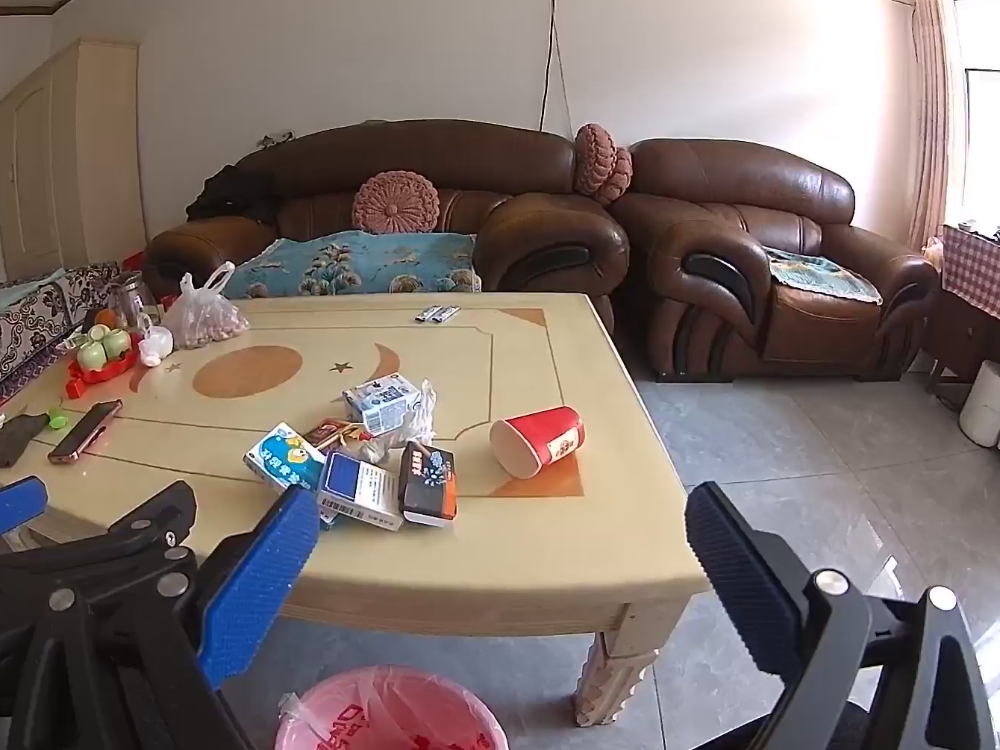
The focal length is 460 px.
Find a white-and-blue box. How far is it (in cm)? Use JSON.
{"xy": [358, 488], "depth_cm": 40.7}
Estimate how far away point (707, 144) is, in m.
1.845
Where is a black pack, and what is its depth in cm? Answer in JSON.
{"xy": [430, 477], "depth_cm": 43.5}
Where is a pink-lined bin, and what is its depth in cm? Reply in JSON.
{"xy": [395, 746], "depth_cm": 47.8}
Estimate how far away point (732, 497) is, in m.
1.063
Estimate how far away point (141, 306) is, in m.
0.819
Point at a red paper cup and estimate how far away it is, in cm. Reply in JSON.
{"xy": [540, 441], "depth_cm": 46.4}
